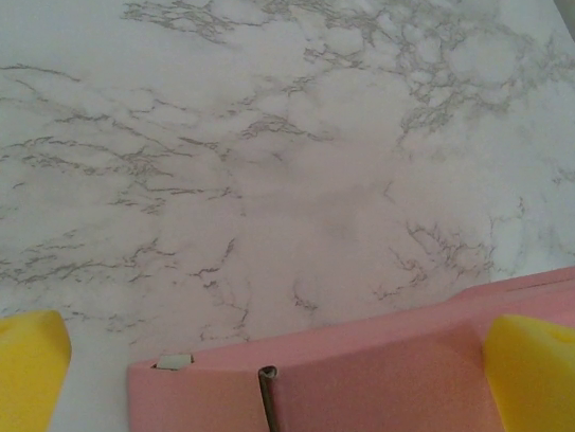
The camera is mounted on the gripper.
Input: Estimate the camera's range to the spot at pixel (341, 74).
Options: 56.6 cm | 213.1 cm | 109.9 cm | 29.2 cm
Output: 29.2 cm
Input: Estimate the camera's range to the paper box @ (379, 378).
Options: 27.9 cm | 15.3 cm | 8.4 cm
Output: 8.4 cm
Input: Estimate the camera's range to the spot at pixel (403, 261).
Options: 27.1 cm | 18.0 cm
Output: 27.1 cm
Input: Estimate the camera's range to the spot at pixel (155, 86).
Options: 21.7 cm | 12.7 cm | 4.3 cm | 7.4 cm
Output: 21.7 cm
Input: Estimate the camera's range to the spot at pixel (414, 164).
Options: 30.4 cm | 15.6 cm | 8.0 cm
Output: 30.4 cm
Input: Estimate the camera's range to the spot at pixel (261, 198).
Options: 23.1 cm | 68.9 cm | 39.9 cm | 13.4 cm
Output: 23.1 cm
